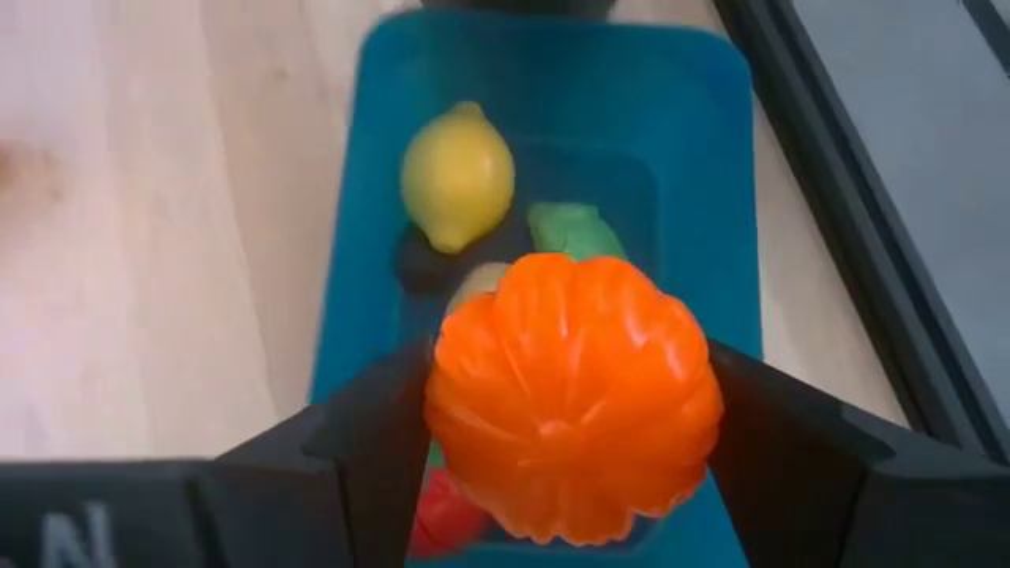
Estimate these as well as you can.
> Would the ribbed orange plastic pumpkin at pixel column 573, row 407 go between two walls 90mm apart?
Yes
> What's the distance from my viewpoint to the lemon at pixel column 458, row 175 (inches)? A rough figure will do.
Approximately 7in
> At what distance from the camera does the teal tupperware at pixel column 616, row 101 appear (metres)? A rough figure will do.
Approximately 0.21m
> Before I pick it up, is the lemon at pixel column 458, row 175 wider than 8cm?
No
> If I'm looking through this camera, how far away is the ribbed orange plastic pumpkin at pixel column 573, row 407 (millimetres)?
Approximately 75mm
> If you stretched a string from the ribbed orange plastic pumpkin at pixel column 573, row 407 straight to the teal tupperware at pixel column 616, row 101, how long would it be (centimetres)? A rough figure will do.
Approximately 17cm
